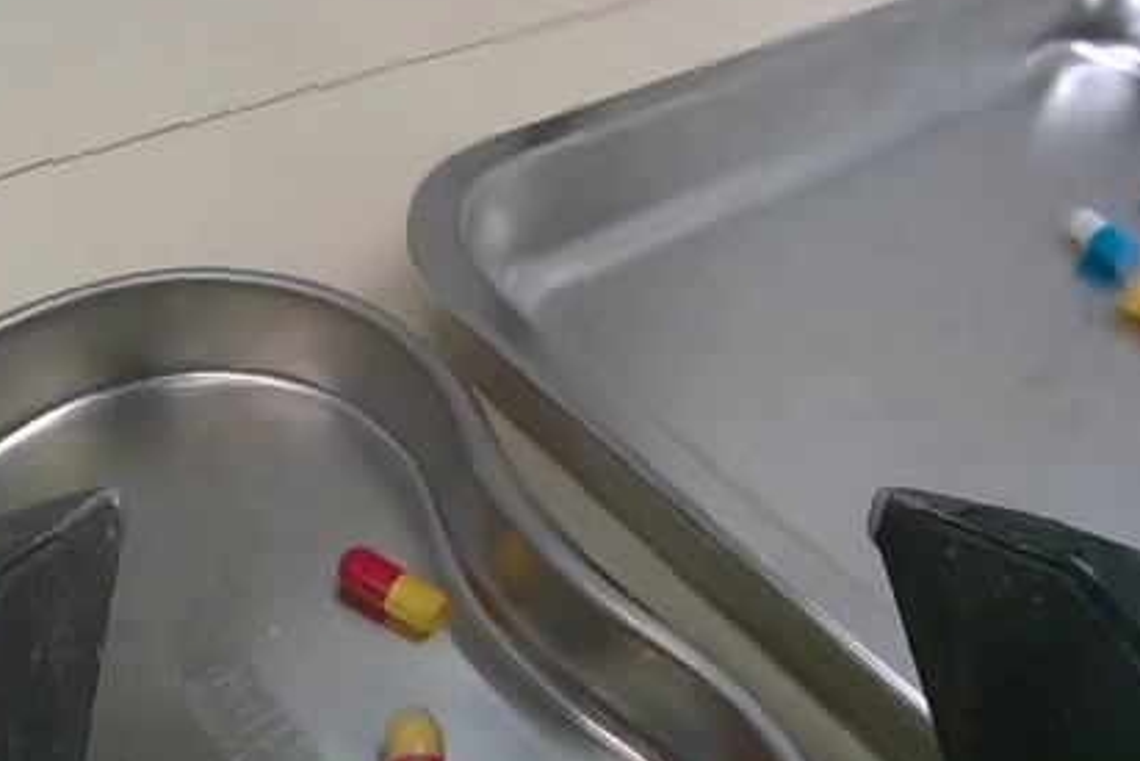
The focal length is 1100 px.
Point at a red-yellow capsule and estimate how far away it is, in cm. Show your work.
Position in the image: (372, 579)
Endpoints: (341, 562), (442, 621)
Span in the image = √((442 − 341)² + (621 − 562)²) = 117 px
Actual span ≈ 1.9 cm
Depth = focal length × actual span / span in the image = 1100 × 1.9 / 117 = 17.9 cm
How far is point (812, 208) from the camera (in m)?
0.278
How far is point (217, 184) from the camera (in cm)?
26.5
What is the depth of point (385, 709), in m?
0.164
